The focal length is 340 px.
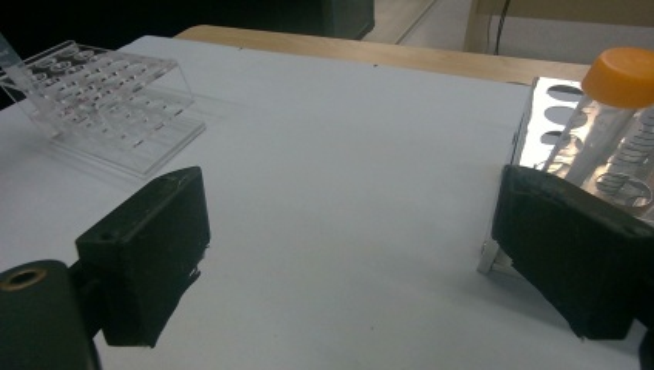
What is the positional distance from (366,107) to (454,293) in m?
0.201

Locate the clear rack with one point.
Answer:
[108,100]

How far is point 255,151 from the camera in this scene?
0.301 meters

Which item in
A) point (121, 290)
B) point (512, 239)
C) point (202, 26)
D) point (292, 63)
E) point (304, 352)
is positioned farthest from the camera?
point (202, 26)

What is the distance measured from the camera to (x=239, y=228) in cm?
24.1

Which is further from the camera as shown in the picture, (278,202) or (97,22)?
(97,22)

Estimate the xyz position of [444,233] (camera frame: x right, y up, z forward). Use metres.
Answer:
(0.078, -0.032, 0.220)

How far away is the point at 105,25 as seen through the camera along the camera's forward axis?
2.872ft

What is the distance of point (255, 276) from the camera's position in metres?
0.213

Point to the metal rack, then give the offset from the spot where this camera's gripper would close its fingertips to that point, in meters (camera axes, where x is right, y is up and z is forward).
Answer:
(549, 116), offset (0.110, 0.043, 0.065)

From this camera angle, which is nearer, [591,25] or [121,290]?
[121,290]

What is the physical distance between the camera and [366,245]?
0.220 m

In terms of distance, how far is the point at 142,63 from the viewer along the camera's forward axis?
0.294 m

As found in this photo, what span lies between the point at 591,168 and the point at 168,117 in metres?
0.305

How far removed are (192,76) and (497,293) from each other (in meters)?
0.405

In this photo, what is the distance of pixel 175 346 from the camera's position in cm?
18.7

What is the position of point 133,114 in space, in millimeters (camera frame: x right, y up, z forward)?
(-175, 63, 301)

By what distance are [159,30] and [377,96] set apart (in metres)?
1.123

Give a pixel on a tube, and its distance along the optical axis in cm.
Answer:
(610, 100), 10.8 cm

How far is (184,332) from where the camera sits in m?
0.192
